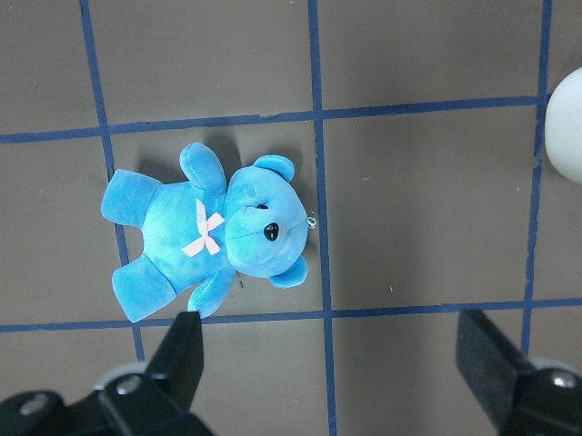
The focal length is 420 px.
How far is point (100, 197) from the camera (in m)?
0.48
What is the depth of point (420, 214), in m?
0.47
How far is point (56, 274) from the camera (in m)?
0.50
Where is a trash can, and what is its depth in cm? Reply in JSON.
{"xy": [568, 127], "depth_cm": 40.6}
